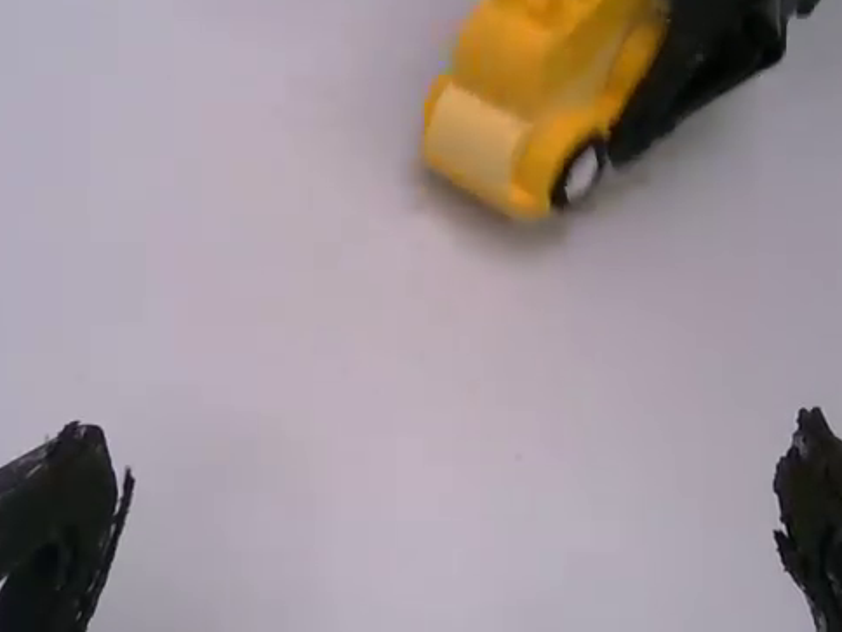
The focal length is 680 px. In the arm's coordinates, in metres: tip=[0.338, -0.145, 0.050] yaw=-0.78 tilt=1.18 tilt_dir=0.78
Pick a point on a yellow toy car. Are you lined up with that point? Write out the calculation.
Yellow toy car: pixel (550, 51)
Where the gripper would land if lowered straight down: (432, 609)
Gap right in the picture ≈ 0.031 m
Gap up in the picture ≈ 0.125 m
Picture right, in the arm's axes = (cos(yaw), sin(yaw)) = (cos(-0.78), sin(-0.78)) = (0.711, -0.703)
Picture up, in the arm's axes = (-sin(yaw), cos(yaw)) = (0.703, 0.711)
Move = gap right × picture right + gap up × picture up = 0.031 × (0.711, -0.703) + 0.125 × (0.703, 0.711) = (0.110, 0.067) m
Goal = tip + move = (0.338, -0.145) + (0.110, 0.067) = (0.448, -0.078) m
Distance to move = √(0.110² + 0.067²) = 0.129 m
Lined up (within 0.02 m)? 0.129 ≥ 0.02, so no
